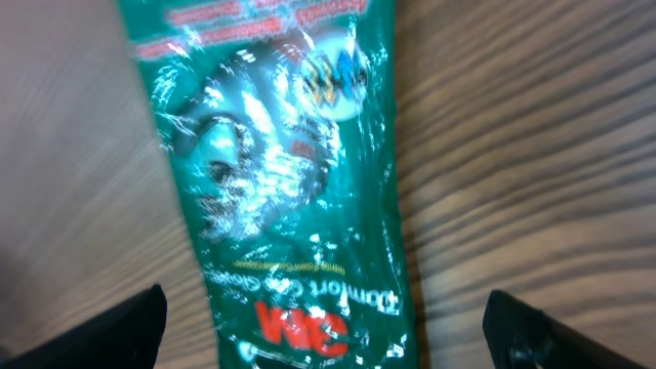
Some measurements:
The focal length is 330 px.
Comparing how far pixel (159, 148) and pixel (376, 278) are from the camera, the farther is pixel (159, 148).
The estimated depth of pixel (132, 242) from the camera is 245 mm.
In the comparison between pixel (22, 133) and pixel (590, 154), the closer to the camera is pixel (590, 154).
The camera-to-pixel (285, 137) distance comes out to 150 mm.
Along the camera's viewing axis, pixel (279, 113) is 147 mm out.
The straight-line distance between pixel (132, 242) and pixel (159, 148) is 87 mm.
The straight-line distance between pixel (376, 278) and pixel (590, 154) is 99 mm.
